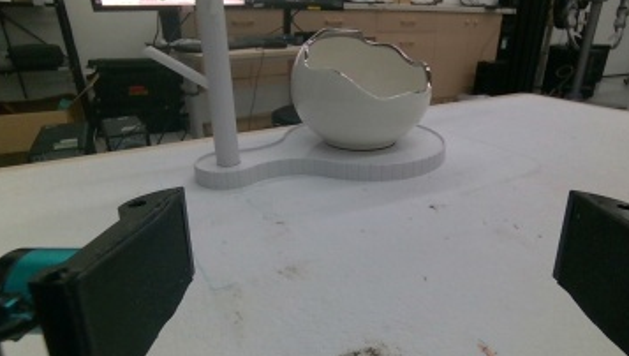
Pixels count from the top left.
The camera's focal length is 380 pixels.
Question: Which is nearest the camera out of the spot at x=48, y=138 and the spot at x=136, y=157? Reply in plain English.
Answer: Of the spot at x=48, y=138 and the spot at x=136, y=157, the shallower in depth is the spot at x=136, y=157.

Question: Say which is more distant from the camera: the spot at x=610, y=229 or the spot at x=106, y=87. Reply in plain English.
Answer: Seen from the camera, of the spot at x=610, y=229 and the spot at x=106, y=87 the further one is the spot at x=106, y=87.

Question: The spot at x=101, y=69: how much farther than the spot at x=344, y=268? Roughly is fine. Reply in plain English.
Answer: Along the optical axis, the spot at x=101, y=69 is offset behind the spot at x=344, y=268 by 85 inches.

